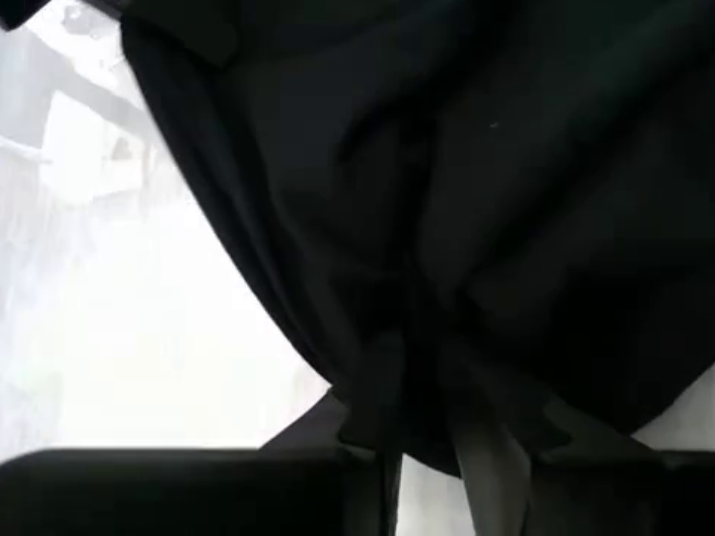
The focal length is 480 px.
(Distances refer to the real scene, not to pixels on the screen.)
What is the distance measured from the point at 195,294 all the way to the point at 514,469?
131 mm

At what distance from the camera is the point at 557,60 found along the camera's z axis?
12.0cm

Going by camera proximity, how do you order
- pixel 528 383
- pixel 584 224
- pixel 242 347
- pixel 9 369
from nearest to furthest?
pixel 528 383
pixel 584 224
pixel 242 347
pixel 9 369

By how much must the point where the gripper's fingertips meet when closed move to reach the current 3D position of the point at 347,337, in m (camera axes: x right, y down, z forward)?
(-0.017, -0.002, 0.009)

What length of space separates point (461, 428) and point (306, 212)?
70mm

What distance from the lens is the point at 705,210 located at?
0.309 feet

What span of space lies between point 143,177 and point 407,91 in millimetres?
118

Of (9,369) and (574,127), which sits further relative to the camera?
(9,369)

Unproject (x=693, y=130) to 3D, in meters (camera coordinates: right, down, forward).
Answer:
(0.073, -0.030, 0.101)

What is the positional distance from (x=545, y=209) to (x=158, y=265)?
0.138 metres

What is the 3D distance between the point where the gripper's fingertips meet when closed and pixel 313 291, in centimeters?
3.4

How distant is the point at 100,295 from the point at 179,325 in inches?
2.02

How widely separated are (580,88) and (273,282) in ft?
0.297

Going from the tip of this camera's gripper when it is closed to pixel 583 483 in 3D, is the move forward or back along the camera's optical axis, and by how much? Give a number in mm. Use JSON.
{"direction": "back", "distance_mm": 62}

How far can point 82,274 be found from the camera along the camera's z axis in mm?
207

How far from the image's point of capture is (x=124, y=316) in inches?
7.35

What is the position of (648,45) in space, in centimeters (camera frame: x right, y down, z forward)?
(6.5, -5.0, 10.5)

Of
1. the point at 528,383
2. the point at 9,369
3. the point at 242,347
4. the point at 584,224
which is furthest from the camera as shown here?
the point at 9,369

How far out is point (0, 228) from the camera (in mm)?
254

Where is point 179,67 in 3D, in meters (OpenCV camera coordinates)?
(-0.056, -0.063, 0.153)

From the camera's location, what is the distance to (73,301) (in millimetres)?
207

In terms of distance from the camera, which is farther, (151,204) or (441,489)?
(151,204)

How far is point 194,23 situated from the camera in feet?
0.484

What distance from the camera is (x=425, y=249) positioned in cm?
12.0

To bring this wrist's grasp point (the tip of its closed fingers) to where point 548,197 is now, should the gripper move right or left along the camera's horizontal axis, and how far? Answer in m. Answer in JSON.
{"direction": "right", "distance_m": 0.030}

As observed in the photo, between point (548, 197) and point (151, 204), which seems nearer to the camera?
point (548, 197)

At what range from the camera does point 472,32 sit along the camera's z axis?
0.131 m
